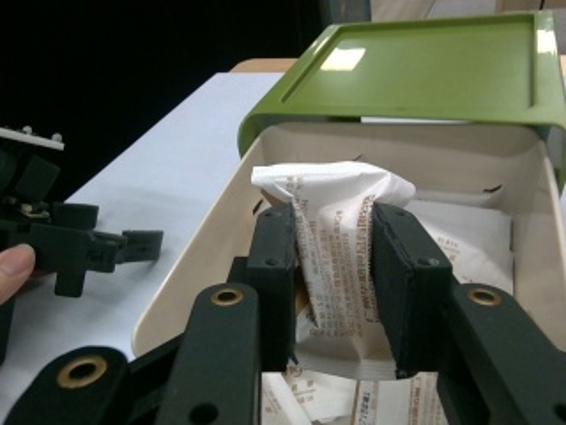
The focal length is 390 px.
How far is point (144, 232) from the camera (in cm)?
29.0
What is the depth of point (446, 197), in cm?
19.1
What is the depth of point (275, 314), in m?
0.076
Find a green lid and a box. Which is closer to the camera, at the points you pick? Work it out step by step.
Green lid: pixel (457, 68), depth ≈ 19.5 cm
Box: pixel (490, 140), depth ≈ 17.2 cm
Compare the depths: 17.2 < 19.5
Closer: box
